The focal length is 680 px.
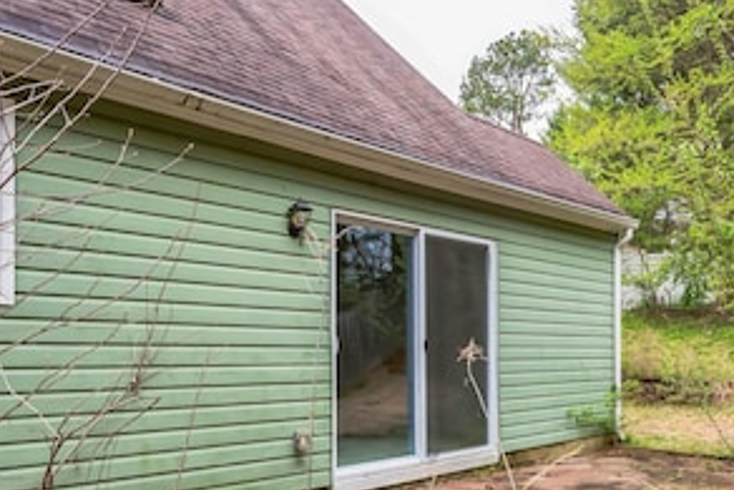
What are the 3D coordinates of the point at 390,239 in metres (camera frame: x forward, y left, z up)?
(5.13, -0.21, 0.01)

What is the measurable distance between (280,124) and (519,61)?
16.8 m

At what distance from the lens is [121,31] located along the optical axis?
13.4 ft

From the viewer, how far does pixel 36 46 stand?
3438 mm

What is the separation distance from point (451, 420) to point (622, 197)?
9444 millimetres

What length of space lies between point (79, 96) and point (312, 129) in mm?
1215

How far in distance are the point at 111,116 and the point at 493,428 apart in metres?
3.61

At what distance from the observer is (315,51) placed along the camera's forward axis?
20.3 ft

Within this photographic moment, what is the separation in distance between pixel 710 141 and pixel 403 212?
267 cm

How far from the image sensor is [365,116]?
5242 millimetres

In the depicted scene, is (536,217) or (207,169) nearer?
(207,169)

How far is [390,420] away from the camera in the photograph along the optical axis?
500 centimetres

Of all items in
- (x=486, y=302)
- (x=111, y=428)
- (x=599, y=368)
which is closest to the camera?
(x=111, y=428)

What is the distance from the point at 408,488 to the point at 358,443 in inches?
22.4

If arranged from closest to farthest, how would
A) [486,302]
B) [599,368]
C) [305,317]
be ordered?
[305,317]
[486,302]
[599,368]

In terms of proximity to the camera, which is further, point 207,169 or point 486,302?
point 486,302

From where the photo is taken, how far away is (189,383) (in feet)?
13.1

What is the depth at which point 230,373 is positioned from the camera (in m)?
4.20

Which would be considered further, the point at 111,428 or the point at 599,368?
the point at 599,368

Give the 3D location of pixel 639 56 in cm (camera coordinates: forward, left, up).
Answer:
(1298, -532, 361)

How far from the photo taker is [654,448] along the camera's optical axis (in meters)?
6.41

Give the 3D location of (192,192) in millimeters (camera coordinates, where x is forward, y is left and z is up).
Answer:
(4192, 933, 261)

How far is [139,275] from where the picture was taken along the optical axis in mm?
3939
